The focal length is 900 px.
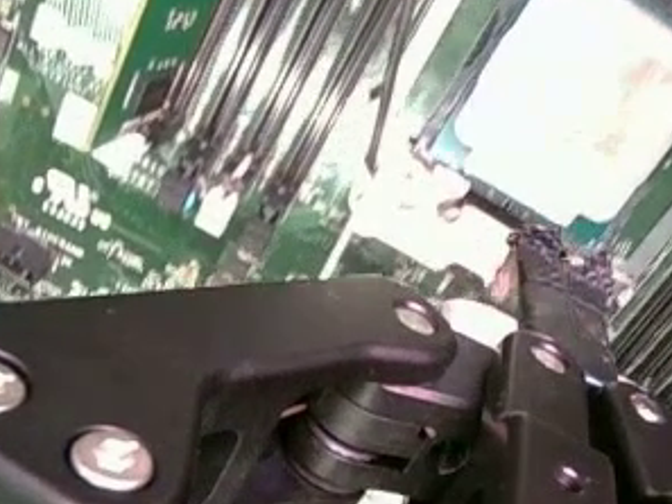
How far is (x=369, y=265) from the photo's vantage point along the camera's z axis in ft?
0.754

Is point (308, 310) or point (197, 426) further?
point (308, 310)

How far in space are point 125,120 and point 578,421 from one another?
12.9cm

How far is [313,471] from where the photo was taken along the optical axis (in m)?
0.109

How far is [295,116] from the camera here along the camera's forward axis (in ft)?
0.703

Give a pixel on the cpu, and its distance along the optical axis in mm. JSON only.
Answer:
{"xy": [591, 73], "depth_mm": 190}

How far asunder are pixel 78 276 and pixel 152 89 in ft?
0.230

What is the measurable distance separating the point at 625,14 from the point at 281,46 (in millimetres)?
74

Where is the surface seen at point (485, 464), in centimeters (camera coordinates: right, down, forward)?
(1.6, 2.3, 9.5)

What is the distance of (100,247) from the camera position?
244 mm

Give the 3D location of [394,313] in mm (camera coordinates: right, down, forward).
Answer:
(7, 8, 113)

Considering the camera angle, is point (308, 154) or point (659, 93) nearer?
point (659, 93)

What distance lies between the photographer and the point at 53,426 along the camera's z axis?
0.073 m

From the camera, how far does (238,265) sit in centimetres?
23.8

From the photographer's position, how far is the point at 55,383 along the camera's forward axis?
78 mm

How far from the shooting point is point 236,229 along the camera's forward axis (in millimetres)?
215

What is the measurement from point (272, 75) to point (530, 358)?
11.5cm

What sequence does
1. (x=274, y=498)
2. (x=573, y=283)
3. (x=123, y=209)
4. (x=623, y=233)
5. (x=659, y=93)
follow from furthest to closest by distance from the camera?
1. (x=123, y=209)
2. (x=623, y=233)
3. (x=659, y=93)
4. (x=573, y=283)
5. (x=274, y=498)
